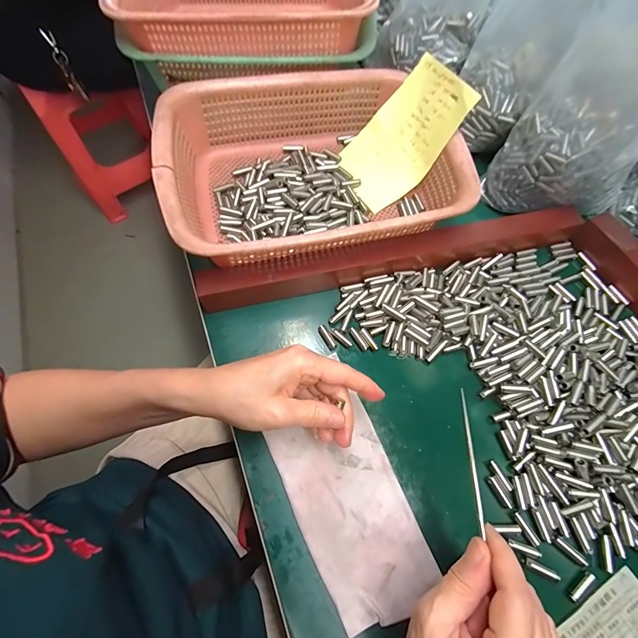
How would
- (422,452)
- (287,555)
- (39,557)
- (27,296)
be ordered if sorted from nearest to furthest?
(39,557), (287,555), (422,452), (27,296)

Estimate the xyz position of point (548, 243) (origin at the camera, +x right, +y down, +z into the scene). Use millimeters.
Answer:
(258, -84, 386)

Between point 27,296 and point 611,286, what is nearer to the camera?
point 611,286

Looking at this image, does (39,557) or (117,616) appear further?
(117,616)

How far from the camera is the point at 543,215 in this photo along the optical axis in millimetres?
361

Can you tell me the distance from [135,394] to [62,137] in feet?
3.75

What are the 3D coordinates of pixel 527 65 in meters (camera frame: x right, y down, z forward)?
(0.232, -0.282, 0.382)

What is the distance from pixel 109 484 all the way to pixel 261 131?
44.8 cm

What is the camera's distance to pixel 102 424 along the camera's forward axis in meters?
0.27

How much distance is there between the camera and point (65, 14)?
75.6 cm

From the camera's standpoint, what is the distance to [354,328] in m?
0.34

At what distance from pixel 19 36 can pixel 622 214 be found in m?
1.23

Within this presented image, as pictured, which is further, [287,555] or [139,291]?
[139,291]

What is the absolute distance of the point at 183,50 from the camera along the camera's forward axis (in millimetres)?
375

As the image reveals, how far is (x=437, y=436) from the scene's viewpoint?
29.9 centimetres

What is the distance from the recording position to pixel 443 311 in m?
0.33

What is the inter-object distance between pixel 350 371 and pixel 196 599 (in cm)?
25.6

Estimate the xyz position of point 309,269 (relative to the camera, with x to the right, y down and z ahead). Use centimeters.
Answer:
(-0.9, -4.6, 31.9)

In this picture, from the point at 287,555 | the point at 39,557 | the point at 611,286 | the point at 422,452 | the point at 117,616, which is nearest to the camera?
the point at 39,557

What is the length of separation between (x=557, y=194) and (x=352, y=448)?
33.0 cm

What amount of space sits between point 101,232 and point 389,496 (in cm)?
145.0

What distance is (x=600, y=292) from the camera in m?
0.36

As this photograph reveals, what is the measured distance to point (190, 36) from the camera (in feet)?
1.19
